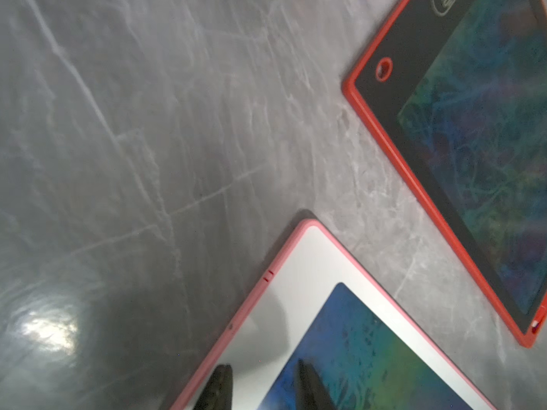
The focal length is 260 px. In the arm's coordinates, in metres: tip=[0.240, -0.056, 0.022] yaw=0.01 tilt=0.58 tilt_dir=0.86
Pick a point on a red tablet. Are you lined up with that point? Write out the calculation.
Red tablet: pixel (456, 89)
Where the gripper would land: (261, 358)
Gap right in the picture ≈ 0.108 m
Gap up in the picture ≈ 0.118 m
Picture right, in the arm's axes = (cos(yaw), sin(yaw)) = (cos(0.01), sin(0.01)) = (1.000, 0.010)
Picture up, in the arm's axes = (-sin(yaw), cos(yaw)) = (-0.010, 1.000)
Move = gap right × picture right + gap up × picture up = 0.108 × (1.000, 0.010) + 0.118 × (-0.010, 1.000) = (0.107, 0.119) m
Target = tip + move = (0.240, -0.056) + (0.107, 0.119) = (0.347, 0.063) m
Length of the move = √(0.107² + 0.119²) = 0.160 m
Lined up (within 0.02 m)? 0.160 ≥ 0.02, so no
